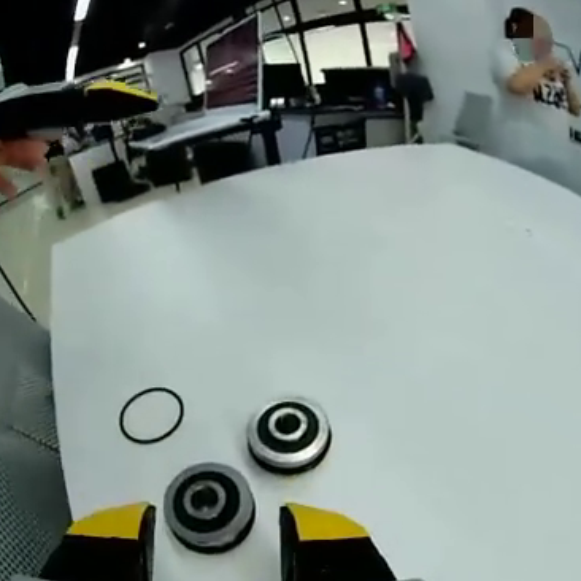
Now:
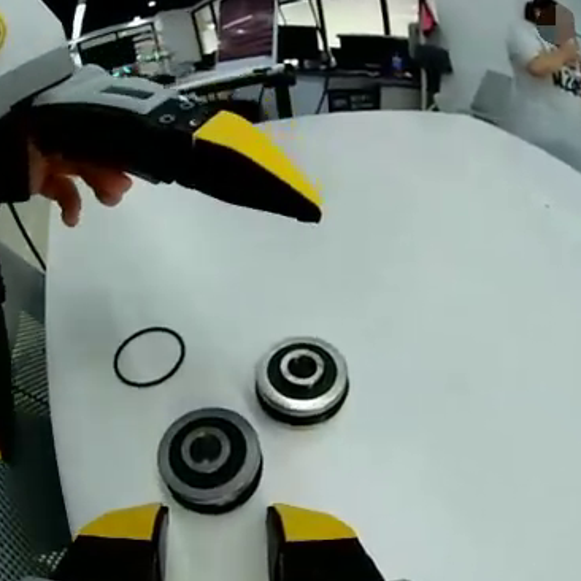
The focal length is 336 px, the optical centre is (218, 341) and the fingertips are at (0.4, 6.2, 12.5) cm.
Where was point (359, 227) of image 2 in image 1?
[342, 270]
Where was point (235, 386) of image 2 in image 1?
[230, 443]
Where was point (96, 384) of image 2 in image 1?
[103, 439]
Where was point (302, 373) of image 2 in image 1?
[288, 430]
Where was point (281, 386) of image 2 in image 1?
[270, 442]
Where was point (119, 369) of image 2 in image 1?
[124, 426]
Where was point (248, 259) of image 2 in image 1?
[237, 316]
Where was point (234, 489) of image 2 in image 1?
[231, 531]
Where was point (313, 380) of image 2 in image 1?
[298, 435]
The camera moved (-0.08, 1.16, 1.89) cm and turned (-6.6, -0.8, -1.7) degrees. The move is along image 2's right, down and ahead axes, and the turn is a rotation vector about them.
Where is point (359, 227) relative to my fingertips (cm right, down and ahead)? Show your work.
Same point in image 1: (342, 270)
Lens distortion: too large to triangulate
Depth: about 24.3 cm
Right of the camera: about 11.4 cm
Down from the camera: about -9.2 cm
Offset = (right, down, depth) - fingertips = (11.4, -9.2, 24.3) - (0.4, 6.2, 12.5) = (11.0, -15.4, 11.8) cm
Is that point where the fingertips would close? no
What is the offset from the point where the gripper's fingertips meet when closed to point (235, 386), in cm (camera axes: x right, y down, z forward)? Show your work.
Same point in image 1: (230, 443)
Lens distortion: too large to triangulate
Depth: about 16.6 cm
Right of the camera = (x - centre x) * depth / focal length = (235 - 218) * 16.6 / 336 = 0.8 cm
Down from the camera = (y - centre y) * depth / focal length = (386 - 341) * 16.6 / 336 = 2.2 cm
Offset = (right, down, depth) - fingertips = (0.8, 2.2, 16.6) - (0.4, 6.2, 12.5) = (0.4, -4.0, 4.1) cm
Is that point where the fingertips would close? no
